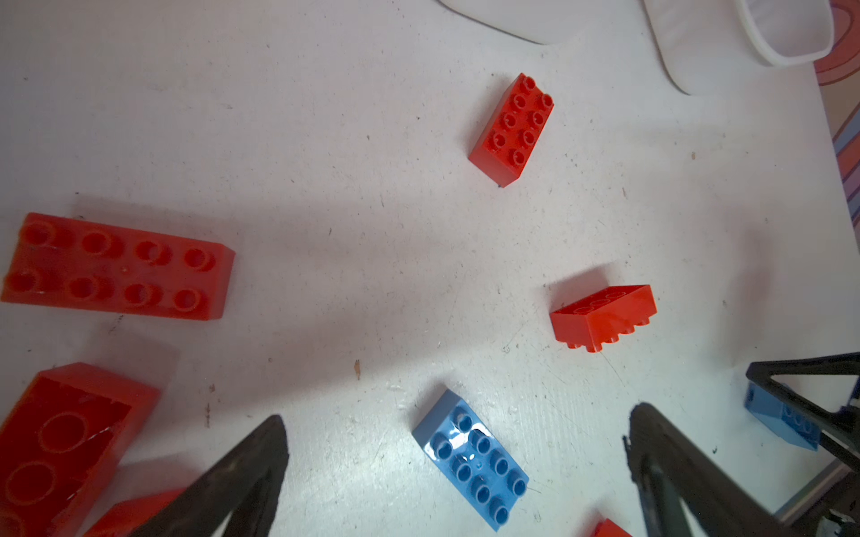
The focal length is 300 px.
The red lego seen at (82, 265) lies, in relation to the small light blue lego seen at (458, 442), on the left side of it in the image.
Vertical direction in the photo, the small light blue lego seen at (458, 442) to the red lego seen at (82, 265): up.
